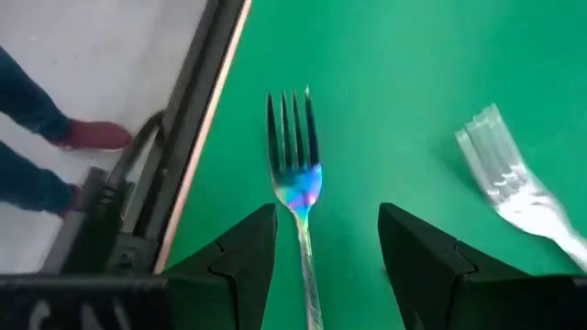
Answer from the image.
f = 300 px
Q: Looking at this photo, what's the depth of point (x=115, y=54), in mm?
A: approx. 986 millimeters
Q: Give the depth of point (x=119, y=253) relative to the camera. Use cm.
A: approx. 12.5 centimeters
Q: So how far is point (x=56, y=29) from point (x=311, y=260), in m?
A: approx. 1.299 meters
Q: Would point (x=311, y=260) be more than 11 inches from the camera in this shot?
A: no
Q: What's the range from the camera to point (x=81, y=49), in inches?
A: approx. 38.9 inches
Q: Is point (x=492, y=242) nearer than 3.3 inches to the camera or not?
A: no
